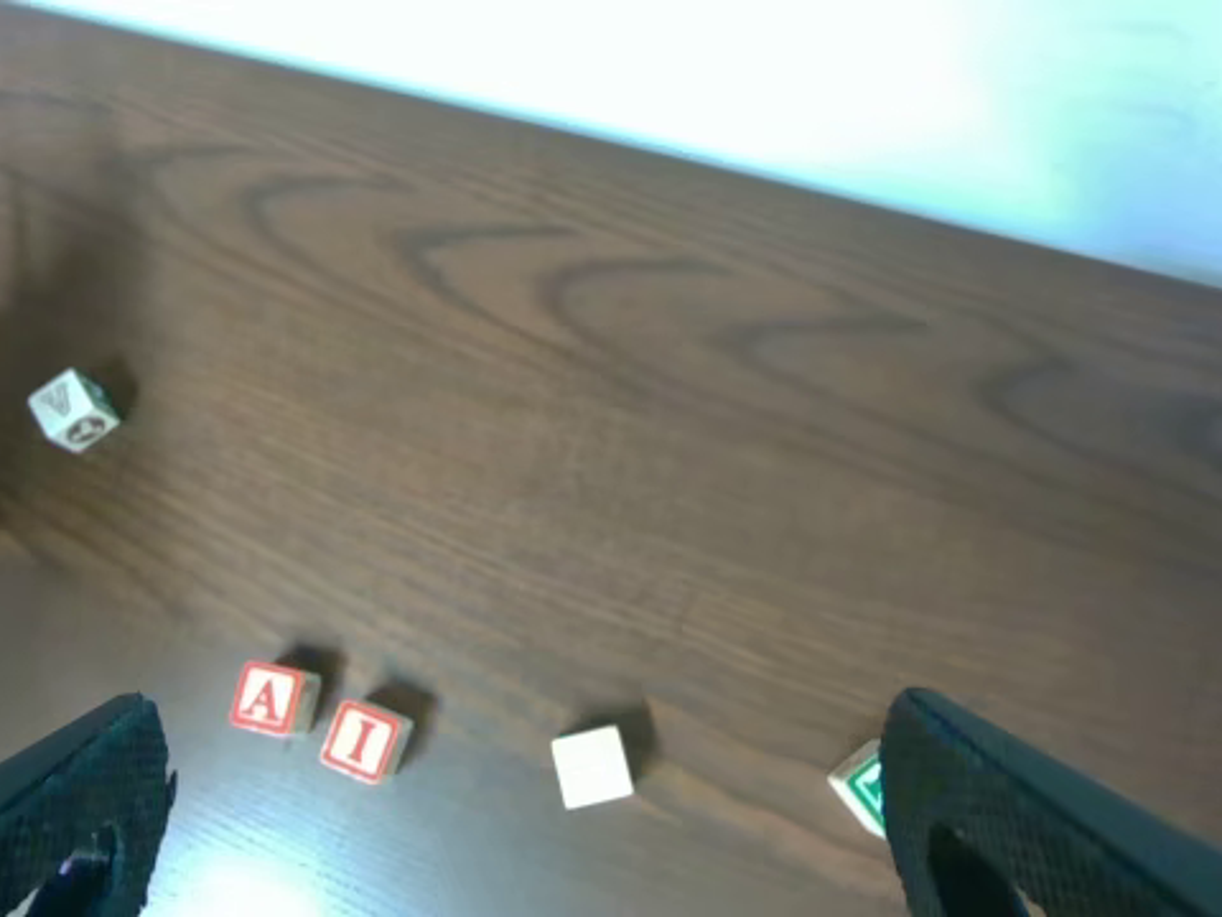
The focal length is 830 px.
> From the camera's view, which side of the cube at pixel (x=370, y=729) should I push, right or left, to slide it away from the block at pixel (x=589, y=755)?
Right
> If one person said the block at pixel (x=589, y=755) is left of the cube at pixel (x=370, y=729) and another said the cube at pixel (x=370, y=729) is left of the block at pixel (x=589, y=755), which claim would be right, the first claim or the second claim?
The second claim
